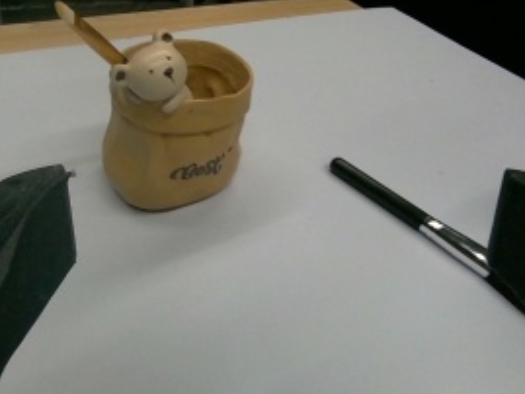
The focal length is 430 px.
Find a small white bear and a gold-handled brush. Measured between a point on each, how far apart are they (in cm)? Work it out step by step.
Small white bear: pixel (151, 75), depth ~ 18.6 cm
Gold-handled brush: pixel (104, 47), depth ~ 18.4 cm
Difference in the image plane ~ 2.3 cm
Depth difference = 18.6 - 18.4 = 0.2 cm
Straight-line distance = sqrt(difference in the image plane**2 + depth difference**2) = sqrt(2.3**2 + 0.2**2) = 2.3 cm
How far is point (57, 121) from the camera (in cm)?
30.0
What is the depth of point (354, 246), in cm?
25.7
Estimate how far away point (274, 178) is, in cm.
29.2
